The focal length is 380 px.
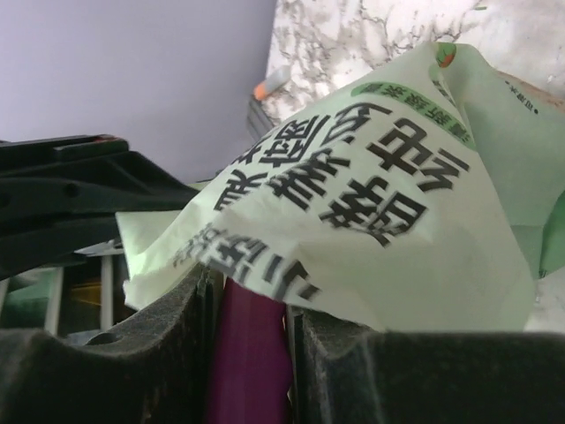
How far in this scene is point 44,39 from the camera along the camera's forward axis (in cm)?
57.1

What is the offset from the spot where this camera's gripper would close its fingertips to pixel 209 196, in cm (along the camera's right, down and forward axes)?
(-2.3, -2.7, 3.1)

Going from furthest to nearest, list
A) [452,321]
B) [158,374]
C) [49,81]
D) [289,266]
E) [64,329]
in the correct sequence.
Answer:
[64,329], [49,81], [452,321], [289,266], [158,374]

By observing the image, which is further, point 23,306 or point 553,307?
point 23,306

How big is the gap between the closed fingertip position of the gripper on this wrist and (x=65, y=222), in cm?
13.2

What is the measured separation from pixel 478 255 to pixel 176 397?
10.0 cm

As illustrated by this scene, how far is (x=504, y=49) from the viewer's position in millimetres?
256

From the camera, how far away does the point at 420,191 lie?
124mm

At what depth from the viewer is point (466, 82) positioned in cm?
17.9

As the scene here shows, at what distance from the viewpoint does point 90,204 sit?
214 millimetres

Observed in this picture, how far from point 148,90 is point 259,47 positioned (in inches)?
8.36

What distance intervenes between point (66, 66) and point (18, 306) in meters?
2.30

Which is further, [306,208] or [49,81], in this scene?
[49,81]

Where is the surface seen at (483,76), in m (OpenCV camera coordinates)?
(0.092, -0.062, 0.178)

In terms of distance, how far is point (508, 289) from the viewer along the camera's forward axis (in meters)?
0.13

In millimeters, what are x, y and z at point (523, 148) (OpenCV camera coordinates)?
(105, -28, 171)

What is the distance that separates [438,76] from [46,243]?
8.59 inches

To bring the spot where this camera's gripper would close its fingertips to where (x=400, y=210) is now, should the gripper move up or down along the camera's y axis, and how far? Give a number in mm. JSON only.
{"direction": "up", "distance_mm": 20}

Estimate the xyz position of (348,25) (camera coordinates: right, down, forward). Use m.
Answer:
(0.072, -0.204, 0.421)

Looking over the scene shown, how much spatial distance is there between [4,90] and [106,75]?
0.16 meters

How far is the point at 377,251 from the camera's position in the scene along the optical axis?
10.8cm

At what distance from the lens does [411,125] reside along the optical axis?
0.458 feet

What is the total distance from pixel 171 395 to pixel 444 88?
0.505ft

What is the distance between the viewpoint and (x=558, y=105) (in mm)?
181

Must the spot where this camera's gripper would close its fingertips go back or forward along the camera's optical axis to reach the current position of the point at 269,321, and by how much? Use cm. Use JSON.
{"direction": "back", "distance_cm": 4.5}

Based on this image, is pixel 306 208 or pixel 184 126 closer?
pixel 306 208

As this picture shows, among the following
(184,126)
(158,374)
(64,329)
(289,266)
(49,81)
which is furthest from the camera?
(64,329)
